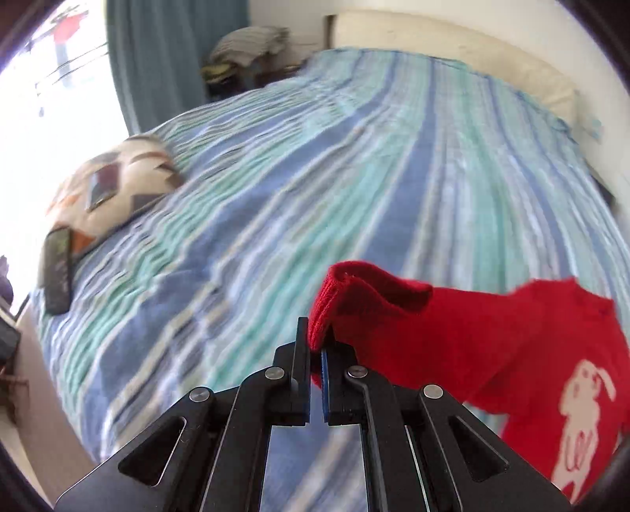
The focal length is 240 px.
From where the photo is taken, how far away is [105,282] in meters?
0.26

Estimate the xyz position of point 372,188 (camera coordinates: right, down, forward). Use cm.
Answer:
(9.7, -11.3, 35.4)

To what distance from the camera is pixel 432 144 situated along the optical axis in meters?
0.47

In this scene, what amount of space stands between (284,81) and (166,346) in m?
1.33

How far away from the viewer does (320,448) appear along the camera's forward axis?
0.15 meters

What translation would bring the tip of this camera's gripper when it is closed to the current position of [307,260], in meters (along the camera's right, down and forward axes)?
(-0.002, -0.036, 0.138)

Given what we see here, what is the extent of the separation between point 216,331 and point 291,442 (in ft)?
0.42

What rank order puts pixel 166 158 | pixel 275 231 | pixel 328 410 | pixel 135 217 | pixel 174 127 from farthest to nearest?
1. pixel 174 127
2. pixel 166 158
3. pixel 135 217
4. pixel 275 231
5. pixel 328 410

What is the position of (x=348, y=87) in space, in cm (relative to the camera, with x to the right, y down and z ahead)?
(17.4, -77.2, 87.1)

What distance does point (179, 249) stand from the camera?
0.957ft

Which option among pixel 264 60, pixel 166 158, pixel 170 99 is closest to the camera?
pixel 166 158

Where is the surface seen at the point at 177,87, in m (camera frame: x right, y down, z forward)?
(-0.833, -1.101, 1.073)

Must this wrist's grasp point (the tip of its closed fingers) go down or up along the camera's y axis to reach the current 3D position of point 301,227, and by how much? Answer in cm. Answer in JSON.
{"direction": "up", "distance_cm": 7.8}

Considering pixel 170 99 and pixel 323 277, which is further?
pixel 170 99

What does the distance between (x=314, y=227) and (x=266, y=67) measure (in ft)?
6.43

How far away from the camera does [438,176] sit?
0.38m

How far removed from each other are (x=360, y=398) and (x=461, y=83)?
4.514 feet

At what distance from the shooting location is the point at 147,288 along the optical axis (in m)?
0.26

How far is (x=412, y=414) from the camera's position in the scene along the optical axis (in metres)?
0.06

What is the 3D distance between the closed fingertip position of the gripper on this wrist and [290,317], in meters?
0.10

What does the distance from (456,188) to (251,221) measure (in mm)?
346

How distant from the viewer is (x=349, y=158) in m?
0.42

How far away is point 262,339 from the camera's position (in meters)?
0.22

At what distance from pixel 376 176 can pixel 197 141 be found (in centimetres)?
44.9

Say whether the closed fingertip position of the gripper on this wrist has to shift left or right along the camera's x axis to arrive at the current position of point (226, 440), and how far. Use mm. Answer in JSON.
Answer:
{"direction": "left", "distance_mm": 21}

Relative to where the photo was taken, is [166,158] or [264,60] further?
[264,60]

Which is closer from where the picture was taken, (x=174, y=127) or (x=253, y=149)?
(x=253, y=149)
